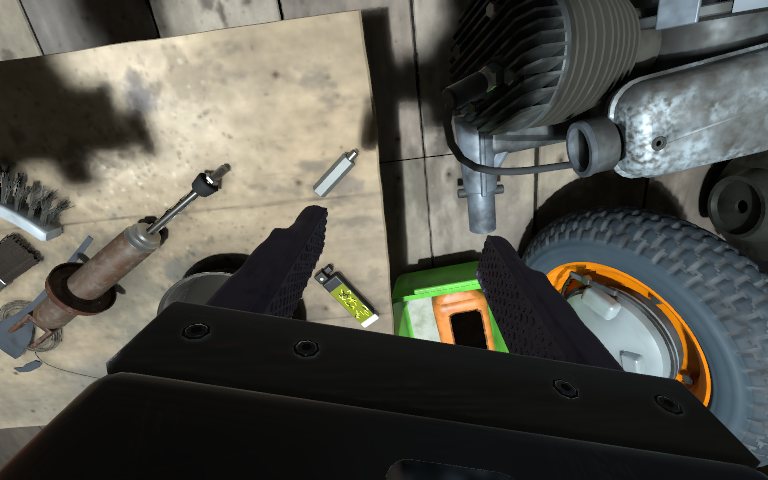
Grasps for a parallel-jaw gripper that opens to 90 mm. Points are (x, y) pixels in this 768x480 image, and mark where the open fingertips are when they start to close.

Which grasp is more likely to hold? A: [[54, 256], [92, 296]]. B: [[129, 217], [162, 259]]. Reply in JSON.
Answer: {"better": "B", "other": "finger_hits_object"}

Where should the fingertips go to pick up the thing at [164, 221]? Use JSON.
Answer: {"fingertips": [[139, 209], [174, 250]]}

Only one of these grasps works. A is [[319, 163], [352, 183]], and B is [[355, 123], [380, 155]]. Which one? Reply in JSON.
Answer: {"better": "A", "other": "misses"}

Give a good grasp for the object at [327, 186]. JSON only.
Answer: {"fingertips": [[323, 157], [351, 184]]}

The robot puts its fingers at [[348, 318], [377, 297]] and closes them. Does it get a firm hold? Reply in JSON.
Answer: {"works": true}

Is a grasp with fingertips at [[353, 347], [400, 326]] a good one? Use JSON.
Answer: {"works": false, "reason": "misses"}

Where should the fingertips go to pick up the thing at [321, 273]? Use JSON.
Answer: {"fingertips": [[333, 304], [362, 282]]}

